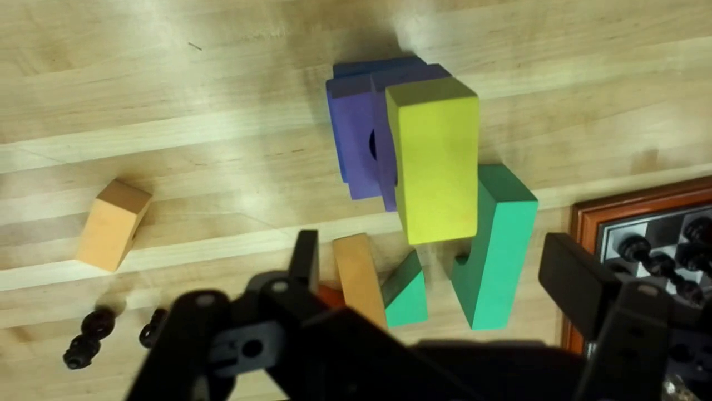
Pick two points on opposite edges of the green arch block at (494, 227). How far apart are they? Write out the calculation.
Real size ≈ 15.4 cm
Endpoints: (469, 325), (510, 171)
Apparent size = √((510 - 469)² + (325 - 171)²) = 159 px
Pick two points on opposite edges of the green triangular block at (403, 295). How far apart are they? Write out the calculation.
Real size ≈ 6.6 cm
Endpoints: (399, 264), (408, 324)
Apparent size = √((408 - 399)² + (324 - 264)²) = 61 px
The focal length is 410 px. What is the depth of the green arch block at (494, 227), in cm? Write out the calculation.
Depth = focal length · real size / apparent size = 410 · 15.4 / 159 = 39.7 cm
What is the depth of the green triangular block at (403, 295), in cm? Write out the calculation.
Depth = focal length · real size / apparent size = 410 · 6.6 / 61 = 44.4 cm
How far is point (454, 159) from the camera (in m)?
0.20
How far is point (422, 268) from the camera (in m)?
0.42
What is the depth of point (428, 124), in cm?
19.4
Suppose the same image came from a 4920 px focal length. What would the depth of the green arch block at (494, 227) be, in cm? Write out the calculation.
Depth = focal length · real size / apparent size = 4920 · 15.4 / 159 = 476.5 cm
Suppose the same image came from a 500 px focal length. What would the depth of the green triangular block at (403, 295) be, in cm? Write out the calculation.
Depth = focal length · real size / apparent size = 500 · 6.6 / 61 = 54.1 cm
